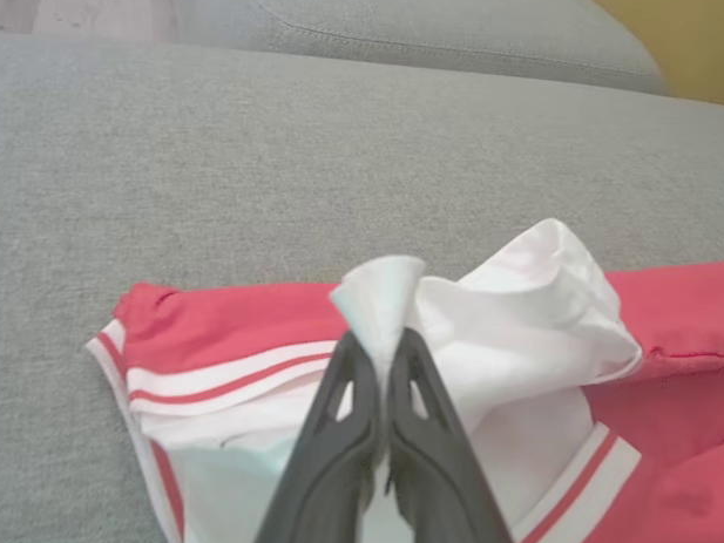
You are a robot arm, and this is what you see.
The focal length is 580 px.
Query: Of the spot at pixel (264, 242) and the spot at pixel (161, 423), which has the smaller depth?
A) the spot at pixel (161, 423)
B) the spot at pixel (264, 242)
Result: A
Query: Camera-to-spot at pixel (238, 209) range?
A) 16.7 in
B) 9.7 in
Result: B
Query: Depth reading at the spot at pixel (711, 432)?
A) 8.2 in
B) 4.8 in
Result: A
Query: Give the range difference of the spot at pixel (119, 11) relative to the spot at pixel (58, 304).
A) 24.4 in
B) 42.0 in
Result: B
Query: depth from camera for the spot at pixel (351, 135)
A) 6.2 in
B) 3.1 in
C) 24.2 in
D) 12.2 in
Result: D
